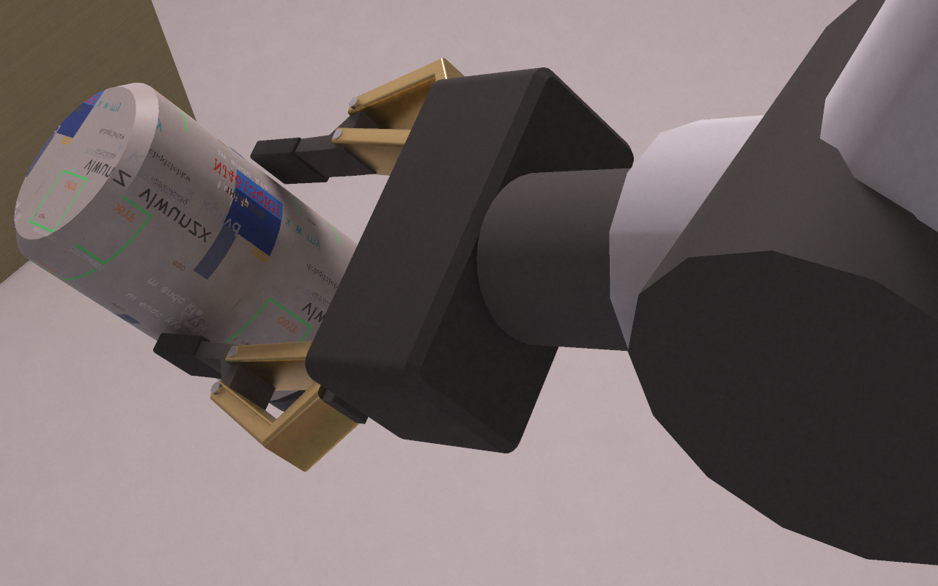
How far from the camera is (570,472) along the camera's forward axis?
214.2cm

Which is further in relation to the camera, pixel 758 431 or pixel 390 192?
pixel 390 192

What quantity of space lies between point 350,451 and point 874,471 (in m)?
1.878

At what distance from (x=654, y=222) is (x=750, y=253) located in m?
0.073

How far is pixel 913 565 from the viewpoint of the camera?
195.1 centimetres

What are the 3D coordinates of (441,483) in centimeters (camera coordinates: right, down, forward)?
(-3.8, 26.1, 216.8)

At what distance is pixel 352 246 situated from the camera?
67.3 cm

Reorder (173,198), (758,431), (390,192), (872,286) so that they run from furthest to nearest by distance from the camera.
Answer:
(173,198) > (390,192) > (758,431) > (872,286)

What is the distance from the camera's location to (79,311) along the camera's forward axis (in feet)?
8.338

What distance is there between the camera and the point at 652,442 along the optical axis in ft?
7.072

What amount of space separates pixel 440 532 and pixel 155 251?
5.082 ft

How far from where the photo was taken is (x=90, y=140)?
24.16 inches

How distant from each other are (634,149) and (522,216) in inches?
83.96

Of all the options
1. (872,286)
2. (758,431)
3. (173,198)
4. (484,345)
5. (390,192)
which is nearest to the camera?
(872,286)

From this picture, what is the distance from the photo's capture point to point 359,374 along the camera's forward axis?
50.1 centimetres

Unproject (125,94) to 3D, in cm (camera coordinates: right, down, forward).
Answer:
(-13.4, -7.7, 61.4)

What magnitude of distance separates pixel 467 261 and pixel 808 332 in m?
0.156

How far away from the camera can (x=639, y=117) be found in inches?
104.15

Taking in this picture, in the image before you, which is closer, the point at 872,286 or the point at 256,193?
the point at 872,286

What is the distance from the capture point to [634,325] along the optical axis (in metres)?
0.398

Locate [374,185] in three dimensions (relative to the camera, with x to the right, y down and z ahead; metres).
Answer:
(-0.157, -0.179, 2.638)

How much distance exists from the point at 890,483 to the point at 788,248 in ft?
0.242
